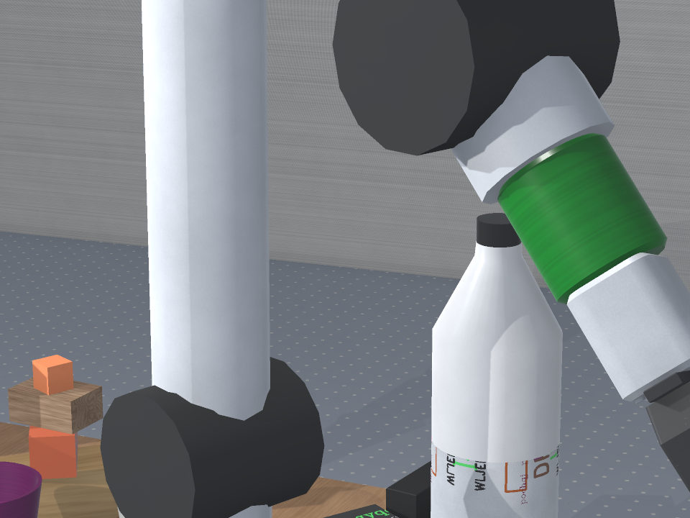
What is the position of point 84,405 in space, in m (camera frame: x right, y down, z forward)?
(-0.210, 0.118, 1.532)

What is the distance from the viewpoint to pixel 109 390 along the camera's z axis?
3900mm

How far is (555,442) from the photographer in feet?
4.219

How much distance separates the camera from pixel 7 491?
1.474 m

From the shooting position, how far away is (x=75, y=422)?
5.003ft

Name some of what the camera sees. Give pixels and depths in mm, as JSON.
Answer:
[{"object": "block", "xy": [52, 374], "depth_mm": 1528}]

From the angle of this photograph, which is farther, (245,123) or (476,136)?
(245,123)

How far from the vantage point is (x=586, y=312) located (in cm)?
87.4

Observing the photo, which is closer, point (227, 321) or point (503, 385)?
point (227, 321)

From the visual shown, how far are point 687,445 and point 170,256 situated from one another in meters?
0.392

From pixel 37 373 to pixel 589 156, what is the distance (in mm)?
758

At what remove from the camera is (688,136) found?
4.367 m

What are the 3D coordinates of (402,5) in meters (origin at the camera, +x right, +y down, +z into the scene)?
(0.027, -0.118, 0.889)

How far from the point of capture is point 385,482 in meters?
3.421

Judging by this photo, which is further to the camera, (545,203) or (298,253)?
(298,253)

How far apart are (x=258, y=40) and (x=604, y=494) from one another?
7.804 ft

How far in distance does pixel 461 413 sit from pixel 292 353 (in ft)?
9.402

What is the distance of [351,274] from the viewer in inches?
185.44
